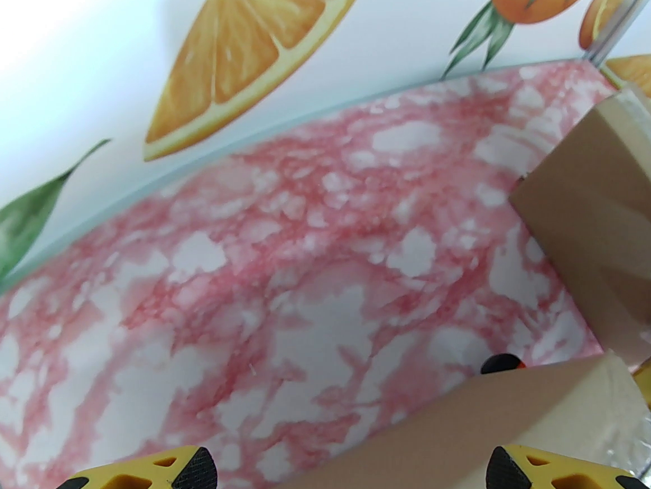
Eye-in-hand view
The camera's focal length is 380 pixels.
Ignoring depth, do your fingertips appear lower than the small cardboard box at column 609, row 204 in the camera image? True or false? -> True
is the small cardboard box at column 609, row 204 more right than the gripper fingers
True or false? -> True
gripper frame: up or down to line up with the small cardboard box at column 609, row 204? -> Up
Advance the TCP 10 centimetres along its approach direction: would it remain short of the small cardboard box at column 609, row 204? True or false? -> True
